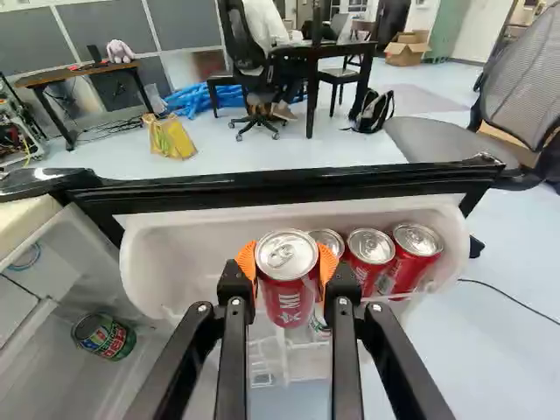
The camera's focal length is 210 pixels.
The camera is separated from the office chair at x=517, y=105 by eighty-one centimetres.
The camera sees the red can at x=286, y=297 at a depth of eighteen centimetres.
Of the yellow bag at x=171, y=137 and the green can at x=102, y=338, the one with the larger depth is the yellow bag.
The red can at x=286, y=297 and the office chair at x=517, y=105 sit about one hundred twenty-four centimetres from each other.
Looking through the camera, the spot at x=140, y=304 is about twenty-two centimetres away.
Between the spot at x=161, y=174 and the spot at x=513, y=327, the object deeper in the scene is the spot at x=161, y=174.
The distance between the camera and the spot at x=381, y=159 comes out to one hundred eighty-eight centimetres.
Of the spot at x=490, y=297 and the spot at x=64, y=184, the camera is closer to the spot at x=64, y=184.
